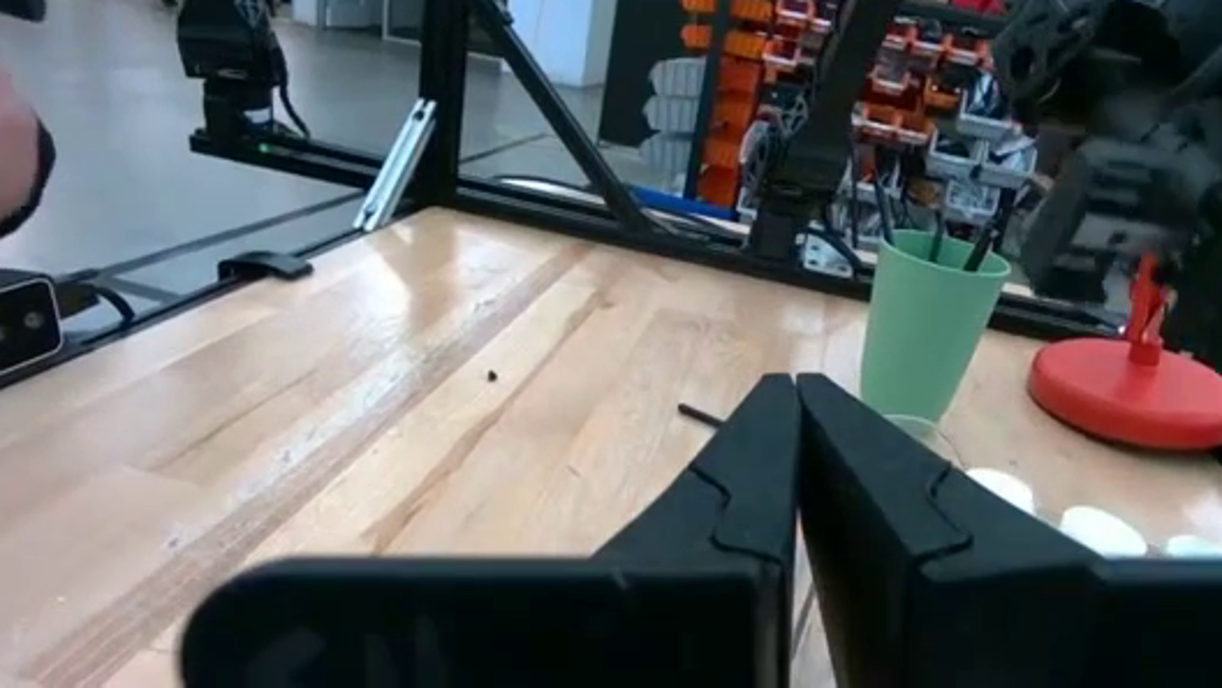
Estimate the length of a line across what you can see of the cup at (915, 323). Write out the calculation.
Actual size: about 7.1 cm
Opposite edges: (871, 304), (972, 349)
Size in pixels = sqrt((972 - 871)^2 + (349 - 304)^2) = 111 px
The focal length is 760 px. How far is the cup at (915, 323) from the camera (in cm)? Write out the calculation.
Depth = focal length * actual size / size in pixels = 760 * 7.1 / 111 = 48.6 cm
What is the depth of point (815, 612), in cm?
34.3
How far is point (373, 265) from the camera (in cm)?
61.8
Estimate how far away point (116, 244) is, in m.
2.424
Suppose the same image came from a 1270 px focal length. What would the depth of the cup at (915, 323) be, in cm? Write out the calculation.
Depth = focal length * actual size / size in pixels = 1270 * 7.1 / 111 = 81.2 cm
